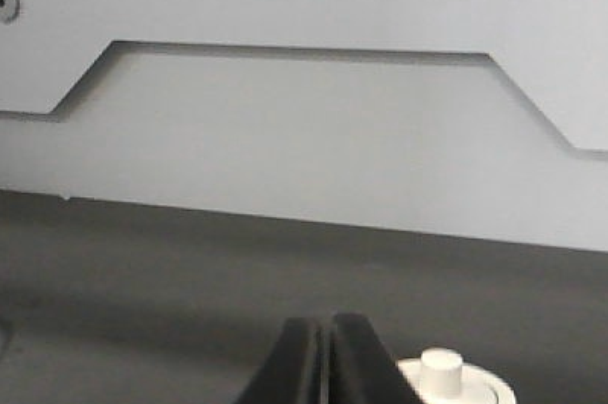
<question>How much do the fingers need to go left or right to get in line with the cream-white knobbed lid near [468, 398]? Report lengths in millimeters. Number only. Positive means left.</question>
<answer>-77</answer>
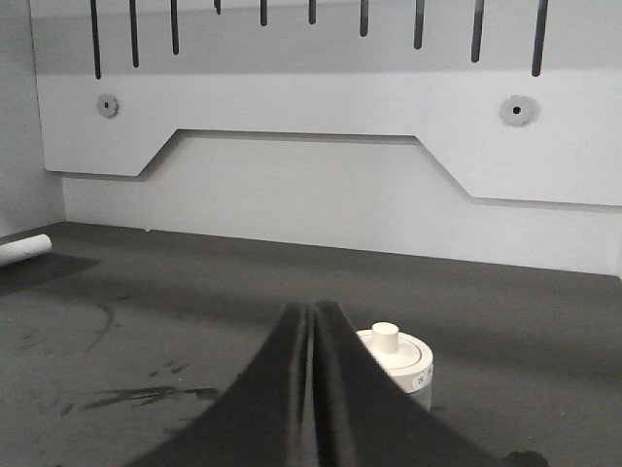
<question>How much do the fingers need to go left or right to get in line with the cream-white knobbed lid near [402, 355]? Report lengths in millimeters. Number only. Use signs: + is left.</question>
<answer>-77</answer>
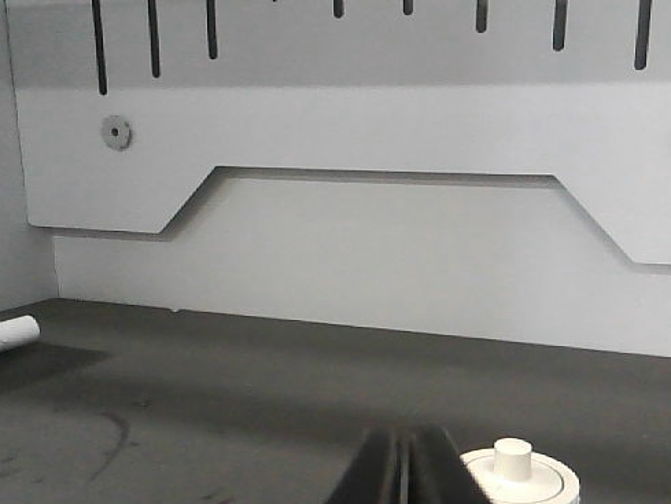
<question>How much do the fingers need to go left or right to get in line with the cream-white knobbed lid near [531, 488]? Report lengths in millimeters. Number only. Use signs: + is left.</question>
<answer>-75</answer>
